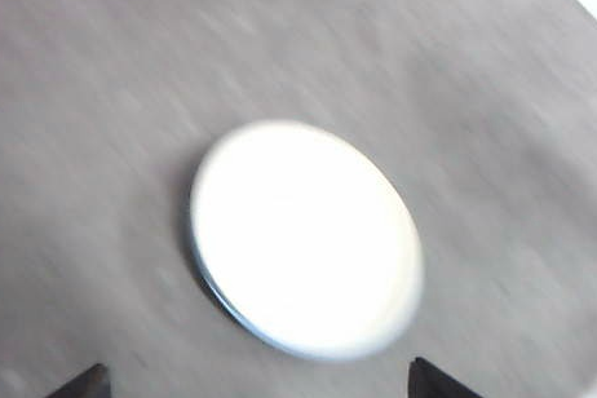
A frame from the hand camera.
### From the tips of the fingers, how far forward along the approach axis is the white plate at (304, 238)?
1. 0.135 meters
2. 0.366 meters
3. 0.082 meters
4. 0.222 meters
2. 0.366 meters

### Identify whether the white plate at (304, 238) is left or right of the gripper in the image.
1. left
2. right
2. right

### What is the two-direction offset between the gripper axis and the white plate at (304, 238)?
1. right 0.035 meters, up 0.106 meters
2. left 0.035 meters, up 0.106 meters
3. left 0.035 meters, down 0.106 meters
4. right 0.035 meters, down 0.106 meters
4. right 0.035 meters, down 0.106 meters

